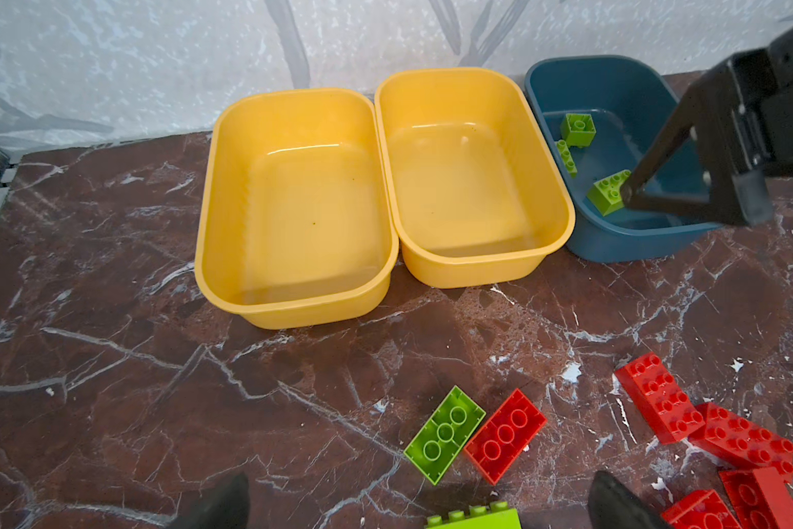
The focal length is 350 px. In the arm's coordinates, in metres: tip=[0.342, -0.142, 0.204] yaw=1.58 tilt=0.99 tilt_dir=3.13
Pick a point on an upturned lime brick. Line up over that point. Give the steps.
Upturned lime brick: pixel (444, 435)
Spot straight below the gripper: (406, 505)
Gap right in the image ~ 0.029 m
Gap up in the image ~ 0.044 m
Image right, in the arm's axes = (cos(yaw), sin(yaw)) = (cos(1.58), sin(1.58)) = (-0.009, 1.000)
Image up, in the arm's axes = (-sin(yaw), cos(yaw)) = (-1.000, -0.009)
Move = gap right * image right + gap up * image up = 0.029 * (-0.009, 1.000) + 0.044 * (-1.000, -0.009) = (-0.044, 0.029) m
New position = tip + move = (0.342, -0.142) + (-0.044, 0.029) = (0.298, -0.113) m
Distance to move = sqrt((-0.044)**2 + 0.029**2) = 0.053 m
Lined up before moving (within 0.02 m)? 0.053 >= 0.02, so no
